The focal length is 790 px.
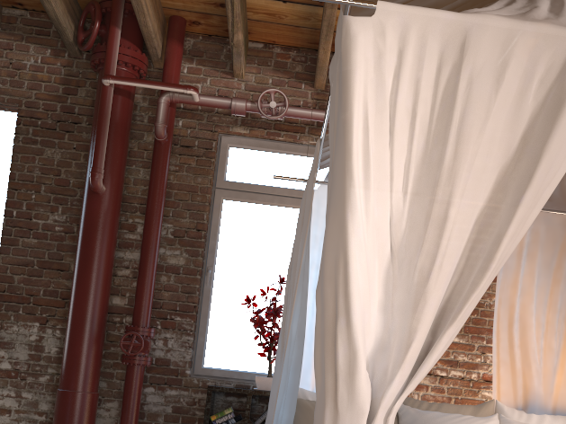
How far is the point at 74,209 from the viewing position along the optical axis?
587 cm

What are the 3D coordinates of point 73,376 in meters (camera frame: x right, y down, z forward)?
(-1.40, 1.10, 5.33)

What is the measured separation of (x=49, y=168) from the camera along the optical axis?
5.92m

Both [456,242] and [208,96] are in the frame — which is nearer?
[456,242]

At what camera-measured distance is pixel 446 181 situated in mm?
2301

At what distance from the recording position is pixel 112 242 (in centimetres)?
558

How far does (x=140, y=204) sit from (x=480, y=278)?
3971 millimetres

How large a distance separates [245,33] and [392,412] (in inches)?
158

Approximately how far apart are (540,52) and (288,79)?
3.78 m

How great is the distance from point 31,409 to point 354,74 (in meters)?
4.19

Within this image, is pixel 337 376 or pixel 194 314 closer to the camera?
pixel 337 376

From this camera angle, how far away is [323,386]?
89.4 inches

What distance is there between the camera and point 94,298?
544 cm

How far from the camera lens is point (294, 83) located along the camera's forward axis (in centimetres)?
607

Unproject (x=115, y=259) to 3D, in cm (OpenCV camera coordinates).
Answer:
(-119, 34, 580)

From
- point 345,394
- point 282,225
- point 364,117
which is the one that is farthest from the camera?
point 282,225

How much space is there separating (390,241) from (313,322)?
2.22 m

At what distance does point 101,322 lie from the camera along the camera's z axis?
17.9ft

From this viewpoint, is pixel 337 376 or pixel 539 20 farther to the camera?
pixel 539 20

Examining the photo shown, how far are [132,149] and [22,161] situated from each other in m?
0.77

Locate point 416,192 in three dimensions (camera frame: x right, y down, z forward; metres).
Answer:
(0.39, -0.06, 2.36)

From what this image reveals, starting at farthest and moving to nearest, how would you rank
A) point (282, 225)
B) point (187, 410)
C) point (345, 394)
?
1. point (282, 225)
2. point (187, 410)
3. point (345, 394)

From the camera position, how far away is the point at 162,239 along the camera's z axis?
19.1 ft
